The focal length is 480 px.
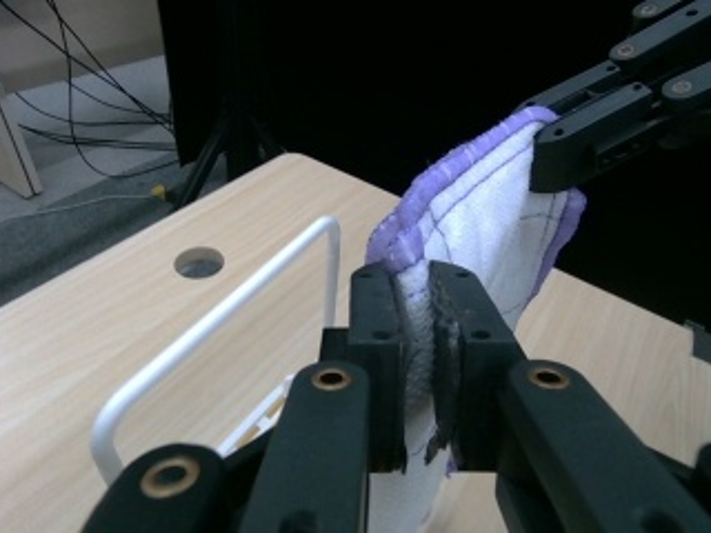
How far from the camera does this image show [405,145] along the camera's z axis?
123.6 cm

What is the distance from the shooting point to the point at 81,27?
4.597 ft

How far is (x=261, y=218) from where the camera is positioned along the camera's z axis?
56.1 cm

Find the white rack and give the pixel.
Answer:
(214, 318)

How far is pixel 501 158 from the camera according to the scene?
13.7 cm

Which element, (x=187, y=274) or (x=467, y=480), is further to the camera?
(x=187, y=274)

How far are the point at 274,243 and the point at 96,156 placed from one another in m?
1.457

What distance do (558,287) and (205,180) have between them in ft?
3.956

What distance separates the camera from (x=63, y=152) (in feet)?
5.546

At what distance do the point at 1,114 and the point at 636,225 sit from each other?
1.654m

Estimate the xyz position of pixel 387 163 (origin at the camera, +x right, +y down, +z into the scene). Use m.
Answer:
(0.087, -0.277, 1.294)

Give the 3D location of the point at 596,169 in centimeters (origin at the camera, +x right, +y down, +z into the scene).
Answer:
(7.6, -3.0, 14.9)

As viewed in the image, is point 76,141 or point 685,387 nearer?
point 685,387

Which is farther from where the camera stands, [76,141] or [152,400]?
[76,141]

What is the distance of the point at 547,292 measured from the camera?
51.7 centimetres

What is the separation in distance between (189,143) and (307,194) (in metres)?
1.035

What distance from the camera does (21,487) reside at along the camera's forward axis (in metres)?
0.322

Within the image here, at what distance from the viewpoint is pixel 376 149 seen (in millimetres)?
1291
